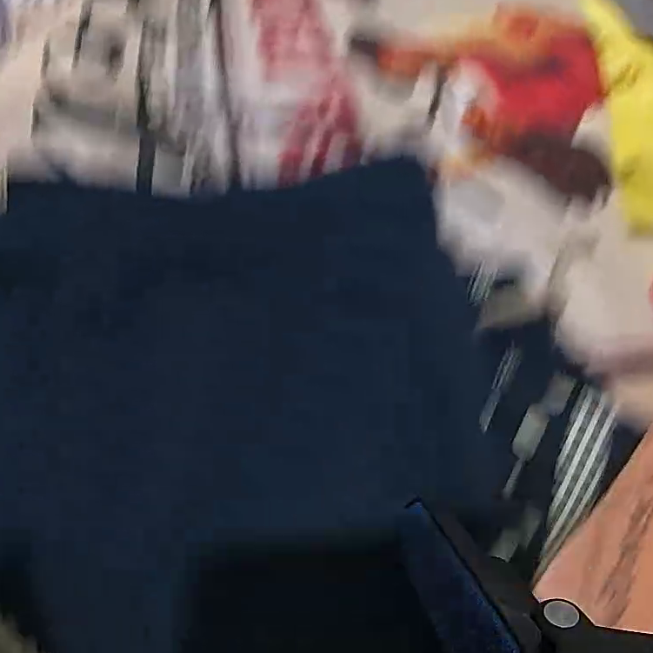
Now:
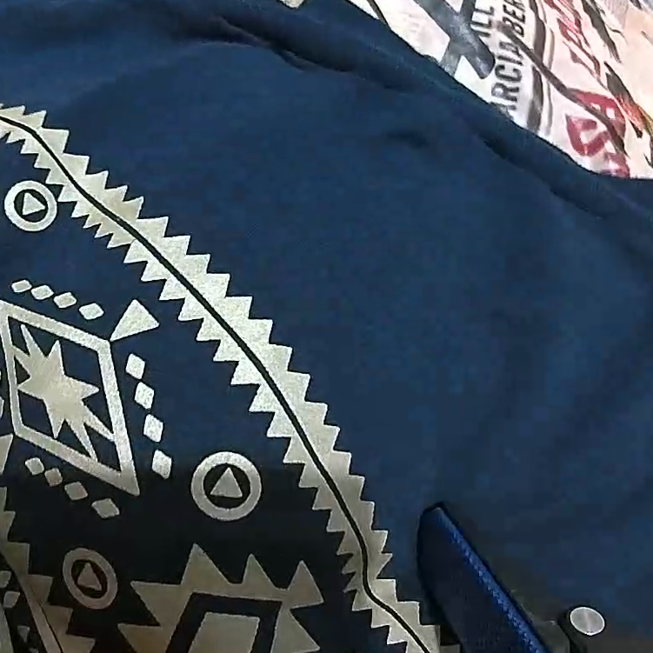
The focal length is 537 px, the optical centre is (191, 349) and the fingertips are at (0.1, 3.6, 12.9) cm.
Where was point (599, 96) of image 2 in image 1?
[323, 86]
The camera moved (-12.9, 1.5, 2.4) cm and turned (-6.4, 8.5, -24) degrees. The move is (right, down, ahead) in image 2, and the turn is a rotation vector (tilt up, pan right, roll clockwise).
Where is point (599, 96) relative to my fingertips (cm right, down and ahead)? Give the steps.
In image 1: (323, 86)
Lens distortion: too large to triangulate
Depth ≈ 18.5 cm
Right of the camera ≈ 20.2 cm
Down from the camera ≈ -12.5 cm
Offset = (right, down, depth) − fingertips = (20.2, -12.5, 18.5) − (0.1, 3.6, 12.9) = (20.1, -16.1, 5.6) cm
Is that point where the fingertips would close? no
